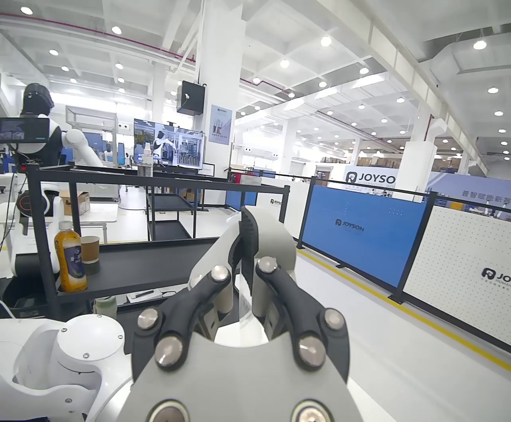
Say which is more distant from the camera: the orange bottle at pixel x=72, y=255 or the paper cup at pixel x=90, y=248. The paper cup
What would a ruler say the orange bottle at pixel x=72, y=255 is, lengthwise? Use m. Around 0.201 m
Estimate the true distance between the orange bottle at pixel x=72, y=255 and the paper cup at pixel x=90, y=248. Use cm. Around 16.9 cm
